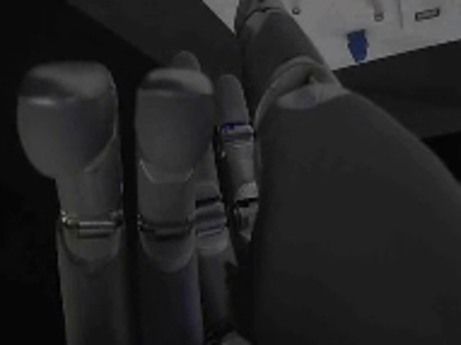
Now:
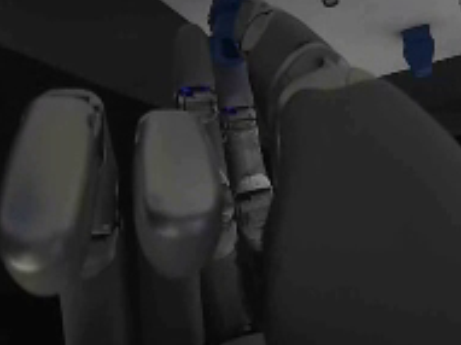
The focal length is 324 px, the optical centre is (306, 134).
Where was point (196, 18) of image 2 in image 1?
[223, 18]
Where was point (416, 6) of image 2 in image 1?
[351, 17]
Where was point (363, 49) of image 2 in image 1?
[323, 46]
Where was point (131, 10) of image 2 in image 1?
[187, 10]
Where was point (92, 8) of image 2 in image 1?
[166, 6]
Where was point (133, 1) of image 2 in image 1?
[190, 4]
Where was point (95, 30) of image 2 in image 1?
[163, 19]
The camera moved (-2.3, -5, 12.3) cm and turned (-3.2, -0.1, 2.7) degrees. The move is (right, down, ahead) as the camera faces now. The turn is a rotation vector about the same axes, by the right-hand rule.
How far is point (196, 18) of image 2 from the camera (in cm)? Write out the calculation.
Match in image 1: (223, 18)
Lens distortion: too large to triangulate
Depth by eye ≈ 15.5 cm
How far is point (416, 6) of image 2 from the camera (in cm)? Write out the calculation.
Match in image 1: (351, 17)
Lens distortion: too large to triangulate
Depth by eye ≈ 17.4 cm
